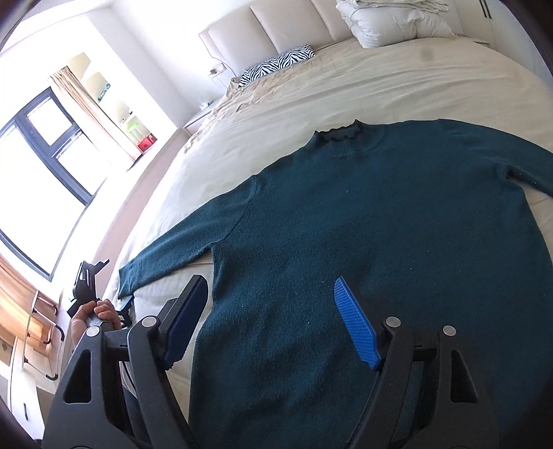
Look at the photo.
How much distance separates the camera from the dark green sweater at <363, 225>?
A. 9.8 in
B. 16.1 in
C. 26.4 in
A
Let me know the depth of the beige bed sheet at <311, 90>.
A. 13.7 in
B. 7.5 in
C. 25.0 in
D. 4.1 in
C
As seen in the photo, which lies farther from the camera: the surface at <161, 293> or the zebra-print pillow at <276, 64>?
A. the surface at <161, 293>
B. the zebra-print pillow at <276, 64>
B
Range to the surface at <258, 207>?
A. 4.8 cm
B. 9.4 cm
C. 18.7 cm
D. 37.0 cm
D
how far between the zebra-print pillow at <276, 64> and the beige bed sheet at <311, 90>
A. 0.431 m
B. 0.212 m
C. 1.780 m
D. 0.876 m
D
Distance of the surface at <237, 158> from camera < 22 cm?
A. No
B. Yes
A
